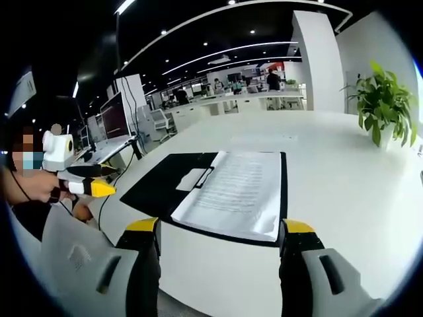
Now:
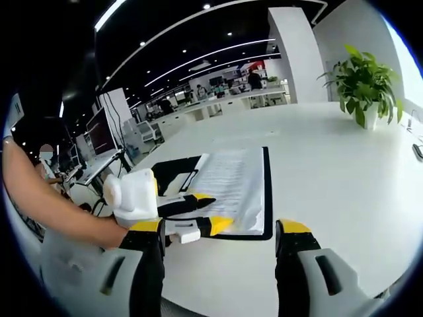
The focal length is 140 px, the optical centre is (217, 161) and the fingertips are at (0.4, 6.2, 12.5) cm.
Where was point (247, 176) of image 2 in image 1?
[264, 179]
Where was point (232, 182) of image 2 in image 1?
[248, 184]
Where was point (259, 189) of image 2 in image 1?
[275, 194]
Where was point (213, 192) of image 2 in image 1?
[228, 192]
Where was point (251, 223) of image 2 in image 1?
[265, 227]
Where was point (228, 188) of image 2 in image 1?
[244, 189]
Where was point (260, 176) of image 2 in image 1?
[277, 181]
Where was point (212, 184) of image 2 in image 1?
[228, 184]
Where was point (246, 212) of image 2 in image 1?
[262, 216]
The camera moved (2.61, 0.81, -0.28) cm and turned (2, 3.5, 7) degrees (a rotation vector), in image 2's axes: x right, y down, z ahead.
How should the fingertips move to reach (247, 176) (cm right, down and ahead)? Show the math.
Match in image 1: (264, 179)
Lens distortion: too large to triangulate
Depth by eye ≈ 32.7 cm
Right of the camera ≈ 7.2 cm
Down from the camera ≈ 3.5 cm
From the fingertips = (right, down, depth) - fingertips = (7.2, 3.5, 32.7) - (0.4, 6.2, 12.5) = (6.8, -2.7, 20.2) cm
Between the fingers? no
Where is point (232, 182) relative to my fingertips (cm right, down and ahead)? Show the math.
Match in image 1: (248, 184)
Lens distortion: too large to triangulate
Depth by eye ≈ 32.1 cm
Right of the camera = (x - centre x) * depth / focal length = (232 - 217) * 32.1 / 140 = 3.4 cm
Down from the camera = (y - centre y) * depth / focal length = (182 - 161) * 32.1 / 140 = 4.8 cm
From the fingertips = (right, down, depth) - fingertips = (3.4, 4.8, 32.1) - (0.4, 6.2, 12.5) = (3.0, -1.4, 19.6) cm
Between the fingers? no
